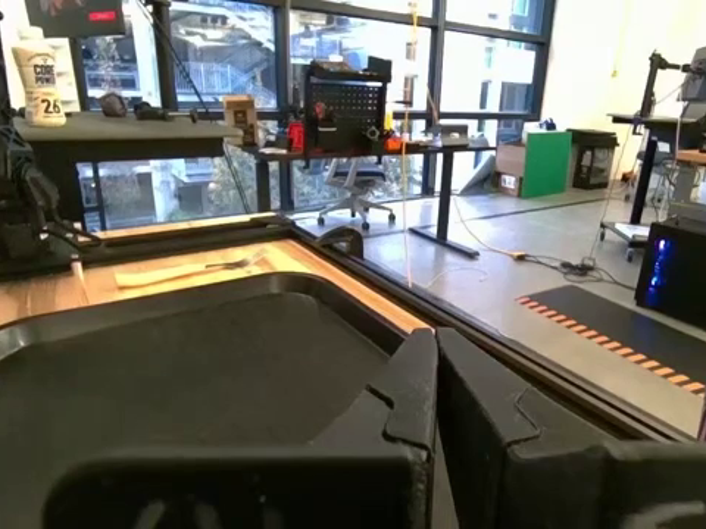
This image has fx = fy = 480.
Looking at this photo, what's the depth of the point at <590, 213> in m?
Answer: Around 4.42m.
Looking at this photo, what's the depth of the point at <669, 457> in m?
Answer: Around 0.03m.
Looking at this photo, what's the depth of the point at <184, 391> in m?
Answer: Around 0.41m.
Looking at this photo, what's the depth of the point at <106, 376> in m?
Answer: Around 0.43m.
Looking at this photo, what's the depth of the point at <571, 278> in m?
Answer: Around 2.90m.
Looking at this photo, what's the depth of the point at <78, 44> in m?
Answer: Around 1.26m.
Estimate the distance from the camera to the point at <200, 47>. Report lengths in m.
Answer: 3.41m from the camera.
